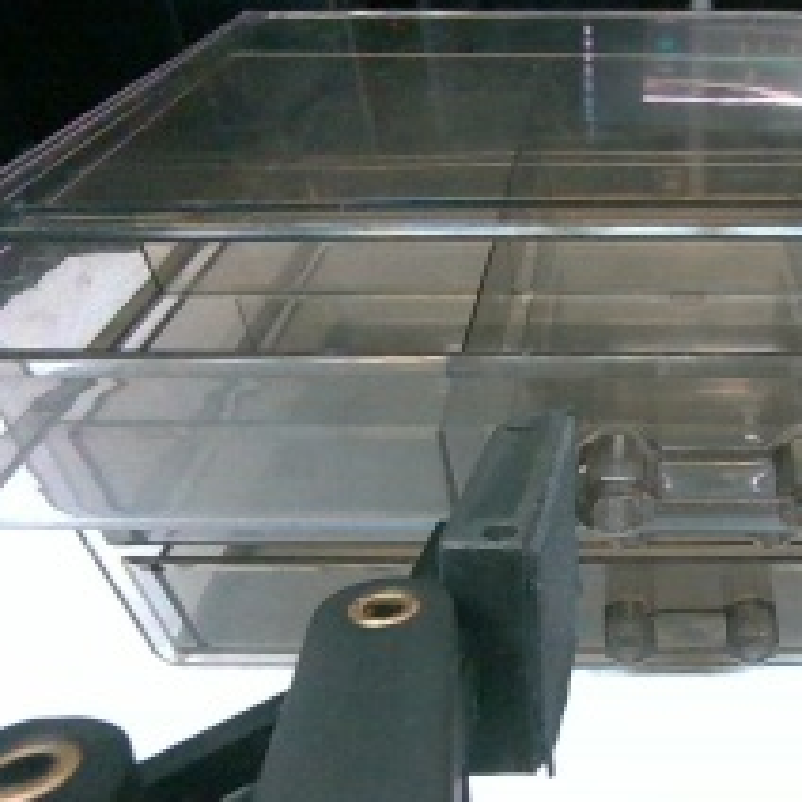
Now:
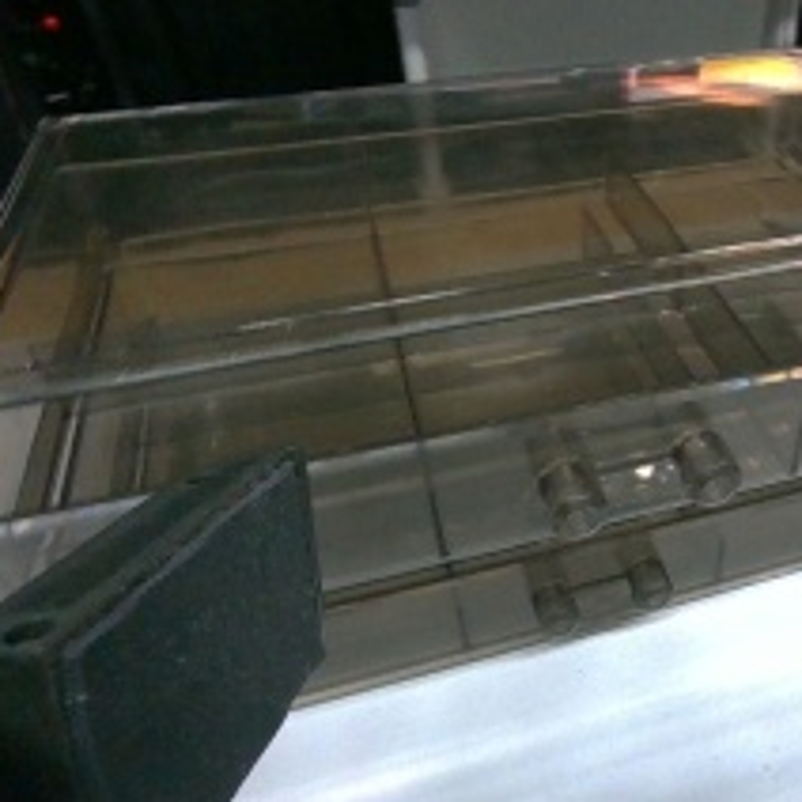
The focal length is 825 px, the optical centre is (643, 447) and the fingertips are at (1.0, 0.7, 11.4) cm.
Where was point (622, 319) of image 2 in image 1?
[784, 297]
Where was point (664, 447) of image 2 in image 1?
[765, 442]
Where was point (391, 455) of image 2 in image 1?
[410, 366]
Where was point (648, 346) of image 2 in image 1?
out of view
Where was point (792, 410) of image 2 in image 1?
out of view
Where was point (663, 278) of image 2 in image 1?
out of view
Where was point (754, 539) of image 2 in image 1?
out of view
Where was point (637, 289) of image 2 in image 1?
[790, 229]
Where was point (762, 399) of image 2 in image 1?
out of view
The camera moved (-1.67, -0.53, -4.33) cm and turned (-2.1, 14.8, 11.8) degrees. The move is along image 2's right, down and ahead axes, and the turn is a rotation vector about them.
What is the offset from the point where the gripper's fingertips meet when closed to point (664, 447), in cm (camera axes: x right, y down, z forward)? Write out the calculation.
In image 1: (765, 442)
Lens distortion: small
Without the rotation = (765, 442) rotated by (2.1, -14.8, -11.8) degrees = (545, 409)
Parallax in x = 545 − 664 = -119 px
Pixels from centre = 545 − 643 = -98 px
Depth = (focal length × move right − pixels from centre × move ahead) ÷ parallax = (825 × (-1.67) − (-98) × (-4.33)) ÷ (-119) = (-1377.75 − 424.34) ÷ (-119) = -1802.09 ÷ (-119) = 15.1 cm
Right of the camera = (x − centre x) × depth ÷ focal length = (664 − 643) × 15.1 ÷ 825 = 0.4 cm
Down from the camera = (y − centre y) × depth ÷ focal length = (447 − 447) × 15.1 ÷ 825 = 0.0 cm
From the fingertips = (right, down, depth) − fingertips = (0.4, 0.0, 15.1) − (1.0, 0.7, 11.4) = (-0.6, -0.7, 3.7) cm
Between the fingers? no
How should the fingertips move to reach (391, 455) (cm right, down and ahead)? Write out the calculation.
In image 1: (410, 366)
Lens distortion: small
Without the rotation = (410, 366) rotated by (2.1, -14.8, -11.8) degrees = (139, 403)
Parallax in x = 139 − 391 = -252 px
Pixels from centre = 139 − 643 = -504 px
Depth = (focal length × move right − pixels from centre × move ahead) ÷ parallax = (825 × (-1.67) − (-504) × (-4.33)) ÷ (-252) = (-1377.75 − 2182.32) ÷ (-252) = -3560.07 ÷ (-252) = 14.1 cm
Right of the camera = (x − centre x) × depth ÷ focal length = (391 − 643) × 14.1 ÷ 825 = -4.3 cm
Down from the camera = (y − centre y) × depth ÷ focal length = (455 − 447) × 14.1 ÷ 825 = 0.1 cm
From the fingertips = (right, down, depth) − fingertips = (-4.3, 0.1, 14.1) − (1.0, 0.7, 11.4) = (-5.3, -0.6, 2.7) cm
Between the fingers? no
